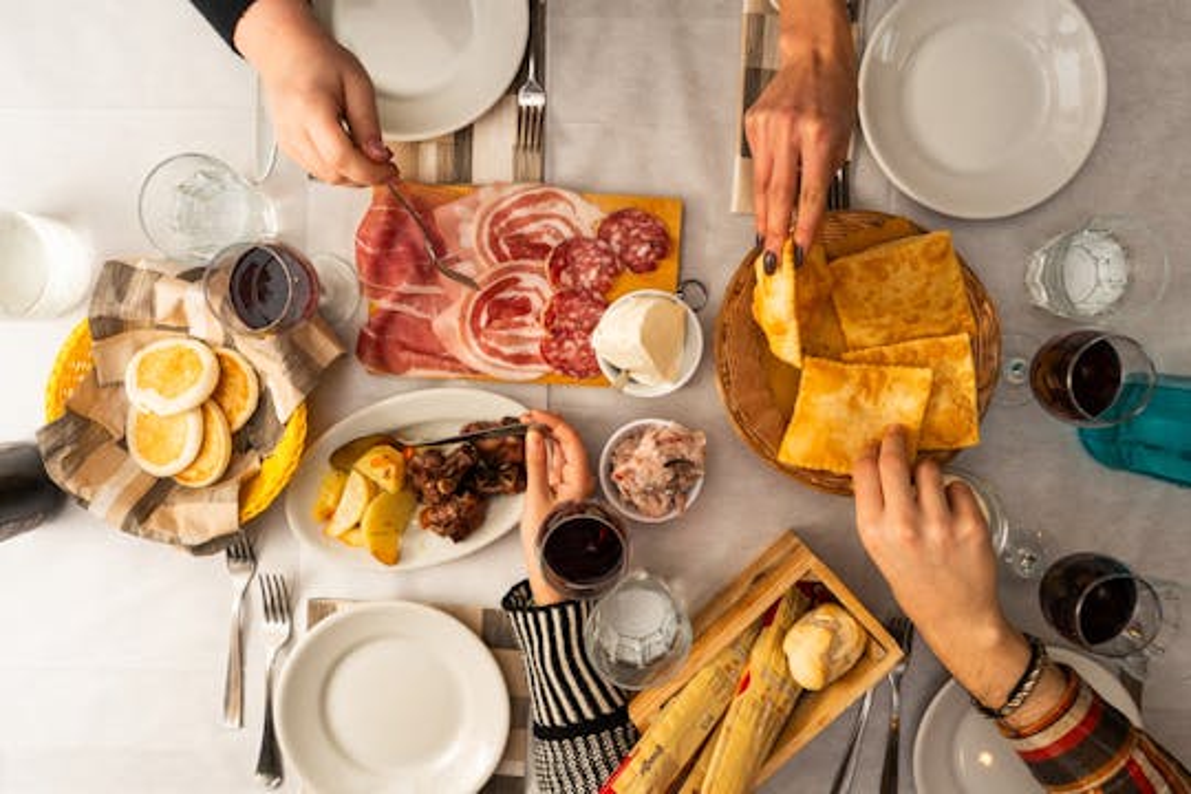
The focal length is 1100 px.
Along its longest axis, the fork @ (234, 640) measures 190mm.
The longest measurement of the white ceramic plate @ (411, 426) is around 253mm.
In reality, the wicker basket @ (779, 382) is 260mm wide.
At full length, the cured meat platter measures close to 302mm.
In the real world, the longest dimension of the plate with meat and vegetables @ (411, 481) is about 234mm.
